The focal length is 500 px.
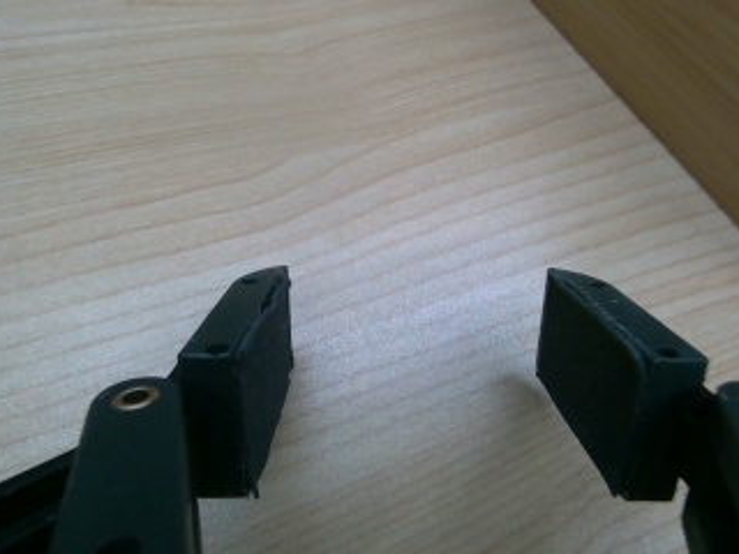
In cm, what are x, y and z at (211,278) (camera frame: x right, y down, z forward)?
(-3.9, 0.0, 12.2)

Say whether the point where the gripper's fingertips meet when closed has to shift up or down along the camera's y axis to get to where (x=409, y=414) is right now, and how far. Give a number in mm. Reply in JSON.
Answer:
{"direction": "down", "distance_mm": 22}

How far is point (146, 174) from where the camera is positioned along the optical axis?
0.139 metres

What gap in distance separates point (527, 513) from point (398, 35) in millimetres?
157

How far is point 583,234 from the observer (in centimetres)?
13.4

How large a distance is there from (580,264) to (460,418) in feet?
0.176

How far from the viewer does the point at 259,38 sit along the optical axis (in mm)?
175

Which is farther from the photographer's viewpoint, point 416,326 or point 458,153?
point 458,153

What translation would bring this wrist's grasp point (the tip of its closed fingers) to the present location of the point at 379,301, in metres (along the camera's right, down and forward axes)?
(-0.007, -0.002, 0.007)

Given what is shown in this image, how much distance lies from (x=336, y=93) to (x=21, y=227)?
9.7 centimetres

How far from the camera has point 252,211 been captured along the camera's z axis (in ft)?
0.439

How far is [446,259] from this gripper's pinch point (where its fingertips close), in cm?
2.2

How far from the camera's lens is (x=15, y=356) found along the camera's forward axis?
10.9cm

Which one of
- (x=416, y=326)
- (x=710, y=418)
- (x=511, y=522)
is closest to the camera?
(x=710, y=418)

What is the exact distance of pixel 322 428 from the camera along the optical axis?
4.09 inches

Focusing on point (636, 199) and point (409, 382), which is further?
point (636, 199)

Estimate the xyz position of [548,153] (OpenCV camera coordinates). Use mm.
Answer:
(54, -37, 150)

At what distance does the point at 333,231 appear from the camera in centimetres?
13.1

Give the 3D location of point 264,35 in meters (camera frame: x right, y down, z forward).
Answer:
(-0.037, -0.085, 0.176)

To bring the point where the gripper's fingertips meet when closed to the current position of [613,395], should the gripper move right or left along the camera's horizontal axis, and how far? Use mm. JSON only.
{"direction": "right", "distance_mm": 26}

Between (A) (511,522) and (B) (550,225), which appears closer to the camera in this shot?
(A) (511,522)

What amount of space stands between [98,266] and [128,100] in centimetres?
6.2

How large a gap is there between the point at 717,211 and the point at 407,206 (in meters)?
0.088

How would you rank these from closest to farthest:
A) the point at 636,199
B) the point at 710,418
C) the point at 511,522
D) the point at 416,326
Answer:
1. the point at 710,418
2. the point at 511,522
3. the point at 416,326
4. the point at 636,199

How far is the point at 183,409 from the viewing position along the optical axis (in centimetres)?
6.3

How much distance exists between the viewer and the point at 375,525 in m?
0.095

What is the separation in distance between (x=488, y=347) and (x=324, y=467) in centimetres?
4.5
